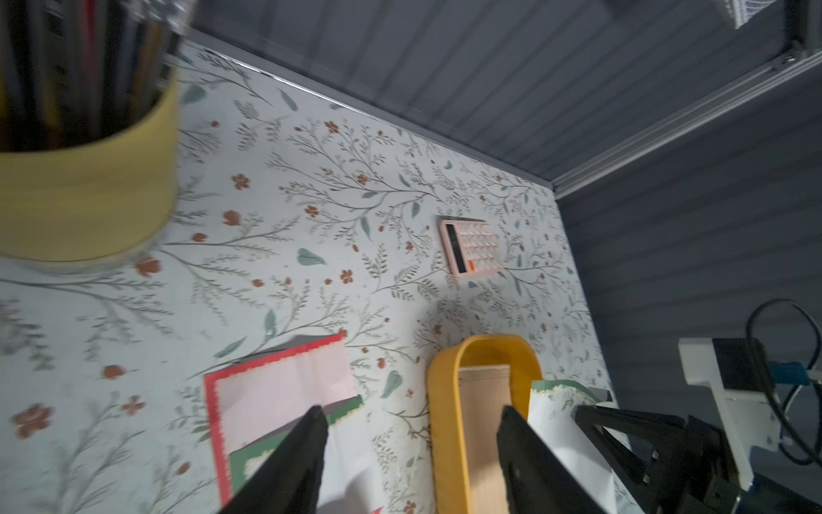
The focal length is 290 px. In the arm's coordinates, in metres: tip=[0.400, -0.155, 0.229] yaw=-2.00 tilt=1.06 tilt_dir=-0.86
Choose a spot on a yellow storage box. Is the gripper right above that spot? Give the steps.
Yellow storage box: at (452, 479)
Where the gripper would land: (265, 410)
Offset right in the picture ≈ 0.176 m
Offset up in the picture ≈ -0.059 m
Picture right, in the arm's axes = (cos(yaw), sin(yaw)) = (cos(-2.00), sin(-2.00)) = (-0.416, -0.909)
Picture up, in the arm's axes = (-sin(yaw), cos(yaw)) = (0.909, -0.416)
Move = offset right × picture right + offset up × picture up = 0.176 × (-0.416, -0.909) + (-0.059) × (0.909, -0.416) = (-0.127, -0.135) m
Goal = tip + move = (0.400, -0.155) + (-0.127, -0.135) = (0.273, -0.290) m
Length of the move = √((-0.127)² + (-0.135)²) = 0.185 m
Lined up (within 0.02 m)? 0.185 ≥ 0.02, so no
